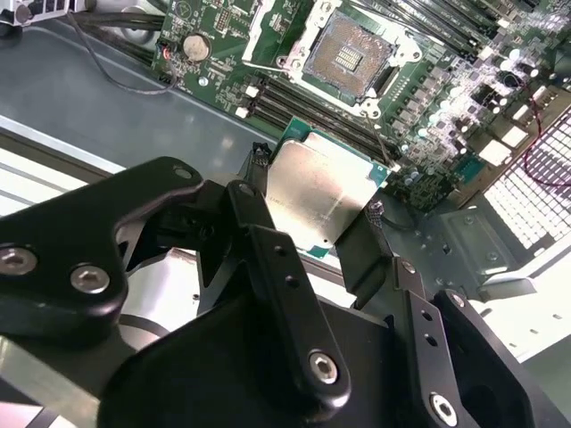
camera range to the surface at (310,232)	6.1 inches
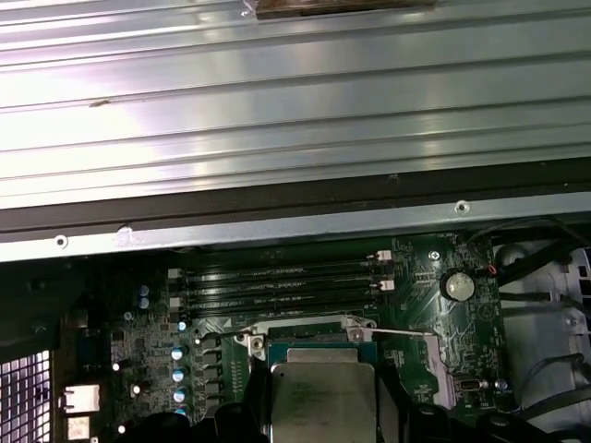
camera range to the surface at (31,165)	12.5 inches
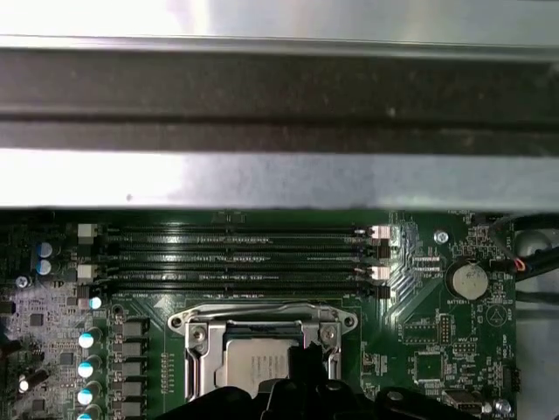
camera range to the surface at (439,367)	7.5 inches
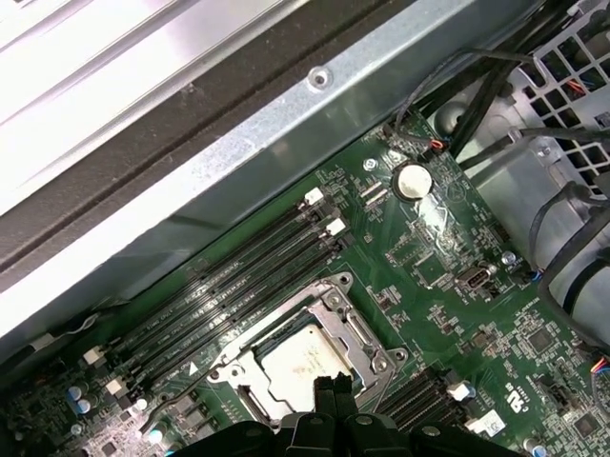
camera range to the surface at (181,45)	9.5 inches
